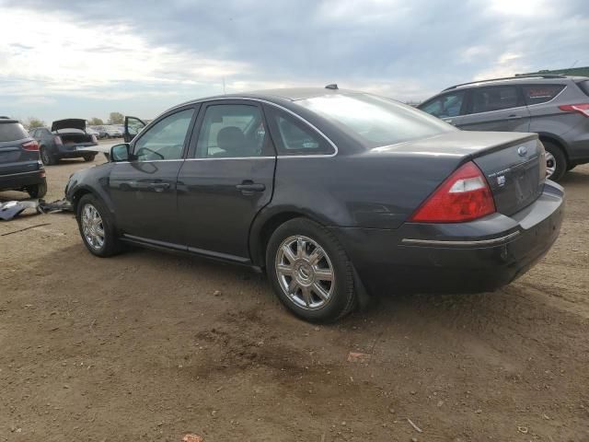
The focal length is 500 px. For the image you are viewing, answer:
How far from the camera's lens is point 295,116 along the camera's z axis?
3.42m

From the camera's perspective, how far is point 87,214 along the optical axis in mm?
5324

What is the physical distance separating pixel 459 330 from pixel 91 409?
2228 mm

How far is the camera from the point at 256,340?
3.27m

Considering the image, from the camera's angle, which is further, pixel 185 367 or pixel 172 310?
pixel 172 310

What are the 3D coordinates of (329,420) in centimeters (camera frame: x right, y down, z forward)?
(17, 97, 244)

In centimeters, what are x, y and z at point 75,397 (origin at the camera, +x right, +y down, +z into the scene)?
(-121, 97, 276)

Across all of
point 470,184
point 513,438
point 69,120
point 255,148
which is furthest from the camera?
point 69,120

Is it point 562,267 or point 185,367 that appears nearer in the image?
point 185,367

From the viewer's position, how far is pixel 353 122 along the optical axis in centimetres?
342

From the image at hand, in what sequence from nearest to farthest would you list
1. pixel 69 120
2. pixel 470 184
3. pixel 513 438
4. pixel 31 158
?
pixel 513 438 → pixel 470 184 → pixel 31 158 → pixel 69 120

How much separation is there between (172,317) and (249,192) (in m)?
1.10

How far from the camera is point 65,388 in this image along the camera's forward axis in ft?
9.36

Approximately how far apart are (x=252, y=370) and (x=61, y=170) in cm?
1454

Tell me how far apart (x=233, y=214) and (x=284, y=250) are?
54 cm

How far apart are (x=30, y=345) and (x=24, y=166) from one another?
21.5 feet

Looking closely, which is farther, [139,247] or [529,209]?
[139,247]

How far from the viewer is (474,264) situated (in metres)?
2.67

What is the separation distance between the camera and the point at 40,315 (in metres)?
3.88

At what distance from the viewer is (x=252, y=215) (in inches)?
139

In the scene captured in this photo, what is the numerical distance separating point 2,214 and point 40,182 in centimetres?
175

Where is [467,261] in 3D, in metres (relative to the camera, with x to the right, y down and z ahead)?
(0.93, 0.22, 2.67)

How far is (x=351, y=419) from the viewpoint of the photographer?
7.98 ft
